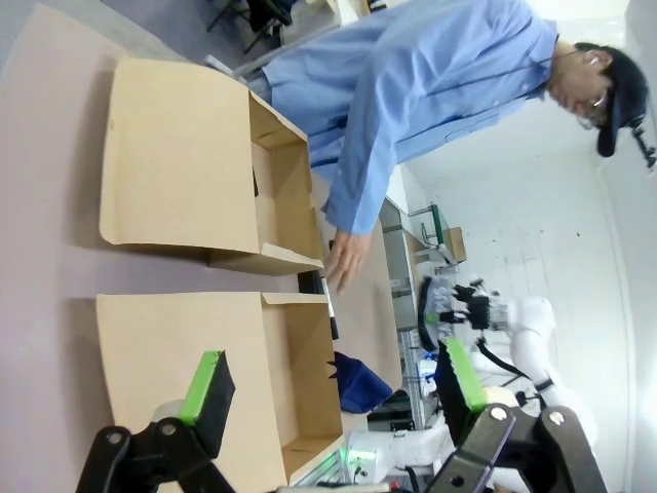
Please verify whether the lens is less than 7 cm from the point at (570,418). no
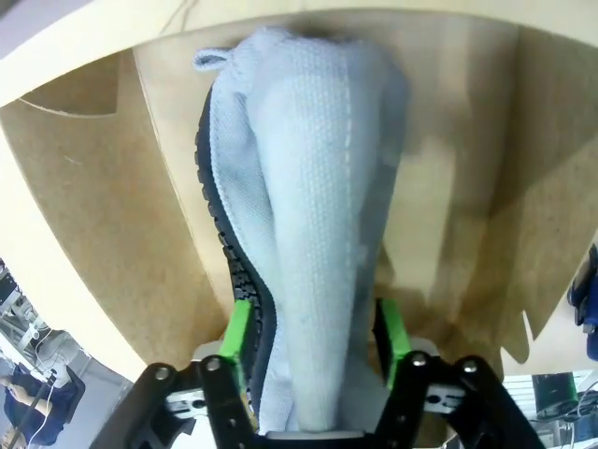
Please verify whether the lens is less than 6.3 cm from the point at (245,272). no
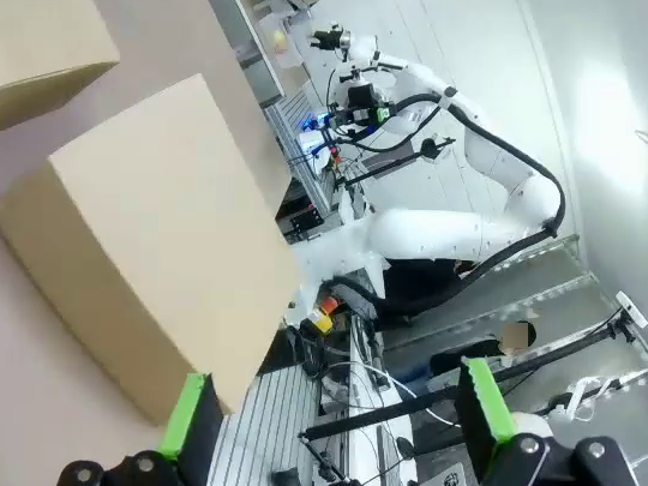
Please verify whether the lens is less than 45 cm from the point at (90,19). yes
